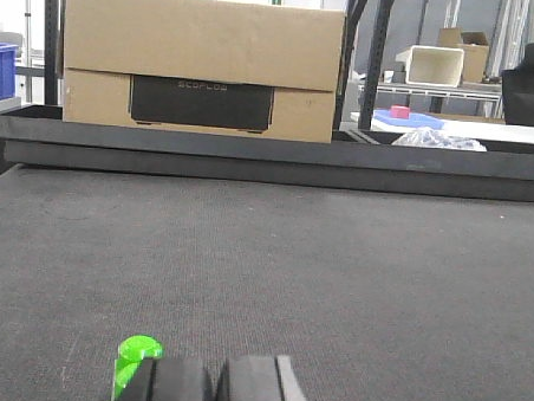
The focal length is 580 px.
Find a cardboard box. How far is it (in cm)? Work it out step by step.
Pixel: (152, 60)
Opposite edges: (193, 130), (204, 0)
Apparent size = √((204 − 193)² + (130 − 0)²) = 130 px
Actual size ≈ 21.1 cm
Depth = focal length × actual size ÷ apparent size = 580 × 21.1 ÷ 130 = 94.1 cm
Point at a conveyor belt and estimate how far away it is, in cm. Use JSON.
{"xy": [431, 319], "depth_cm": 53.4}
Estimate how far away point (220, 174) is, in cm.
97.8
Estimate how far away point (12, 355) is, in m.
0.425
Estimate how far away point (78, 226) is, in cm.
70.6
